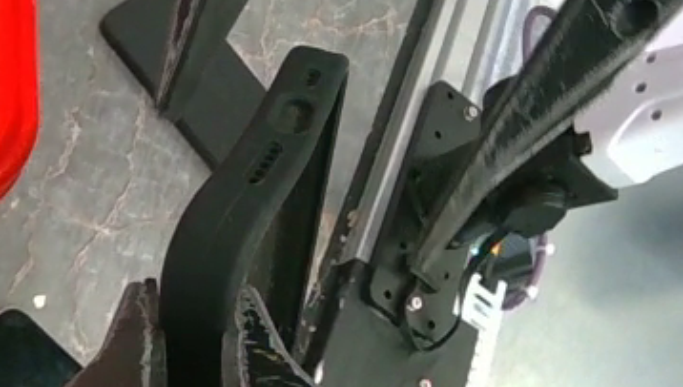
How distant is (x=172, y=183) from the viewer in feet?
1.62

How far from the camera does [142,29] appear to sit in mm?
505

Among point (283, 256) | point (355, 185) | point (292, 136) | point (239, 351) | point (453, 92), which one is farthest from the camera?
point (453, 92)

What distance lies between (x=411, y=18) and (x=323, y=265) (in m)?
0.23

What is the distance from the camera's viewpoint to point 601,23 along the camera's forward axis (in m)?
0.18

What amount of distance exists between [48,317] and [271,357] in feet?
1.15

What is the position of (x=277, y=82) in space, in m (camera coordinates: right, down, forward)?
(-0.012, -0.020, 0.148)

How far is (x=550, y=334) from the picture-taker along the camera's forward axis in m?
0.65

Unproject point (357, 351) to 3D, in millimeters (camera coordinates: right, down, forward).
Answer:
(8, 102, 539)

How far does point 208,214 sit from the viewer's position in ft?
0.40

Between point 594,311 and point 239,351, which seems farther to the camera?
point 594,311

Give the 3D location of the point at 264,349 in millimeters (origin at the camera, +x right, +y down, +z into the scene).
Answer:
(-11, 21, 108)

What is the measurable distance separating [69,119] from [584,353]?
17.06 inches

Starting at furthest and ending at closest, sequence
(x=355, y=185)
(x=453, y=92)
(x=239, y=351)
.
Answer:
(x=453, y=92) > (x=355, y=185) > (x=239, y=351)

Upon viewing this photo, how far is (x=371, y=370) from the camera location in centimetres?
54.0

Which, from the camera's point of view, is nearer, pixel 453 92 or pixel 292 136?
pixel 292 136

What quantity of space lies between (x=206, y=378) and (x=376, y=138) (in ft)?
1.70

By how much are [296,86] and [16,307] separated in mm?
314

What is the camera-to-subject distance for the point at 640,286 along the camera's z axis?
2.420ft

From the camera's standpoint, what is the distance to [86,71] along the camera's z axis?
1.574ft

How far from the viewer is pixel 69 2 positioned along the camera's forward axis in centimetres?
48.6

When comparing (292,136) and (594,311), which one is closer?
(292,136)

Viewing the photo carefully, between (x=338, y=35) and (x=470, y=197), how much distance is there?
42.2 centimetres
